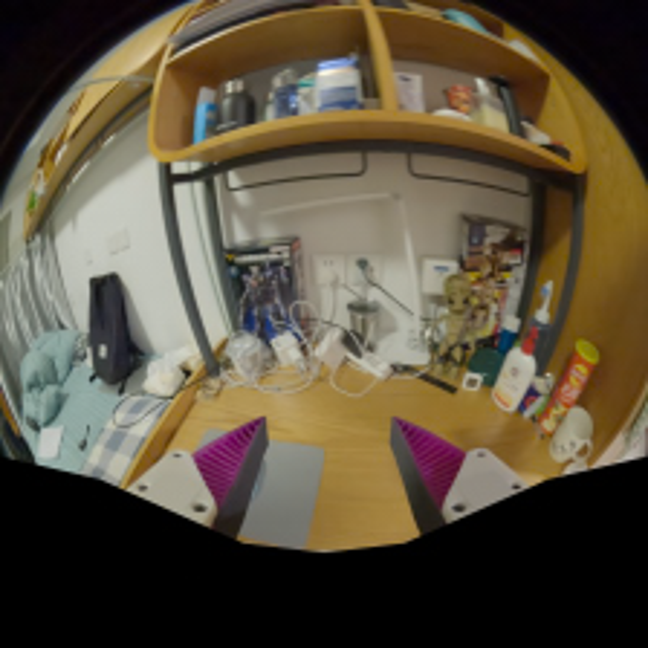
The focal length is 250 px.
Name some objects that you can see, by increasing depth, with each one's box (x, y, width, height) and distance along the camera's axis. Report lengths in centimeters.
gray mouse pad: [240, 440, 84, 110]; 33.0 cm
white bottle: [492, 327, 46, 84]; 39.4 cm
white power strip: [347, 353, 46, 26]; 59.0 cm

